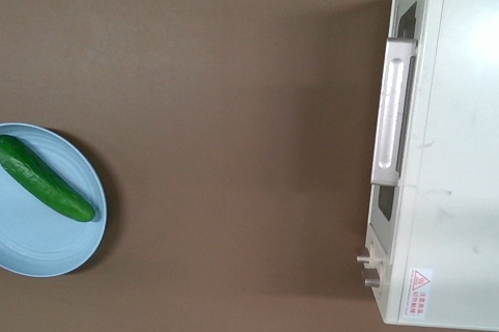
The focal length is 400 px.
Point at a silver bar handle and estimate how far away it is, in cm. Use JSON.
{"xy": [399, 50], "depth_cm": 35.5}
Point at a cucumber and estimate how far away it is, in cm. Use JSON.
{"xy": [15, 156], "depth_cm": 53.4}
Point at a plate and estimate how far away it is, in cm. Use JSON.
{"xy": [19, 233], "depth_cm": 60.2}
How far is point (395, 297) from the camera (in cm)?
40.1
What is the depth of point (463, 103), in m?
0.35
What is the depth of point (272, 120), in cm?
55.6
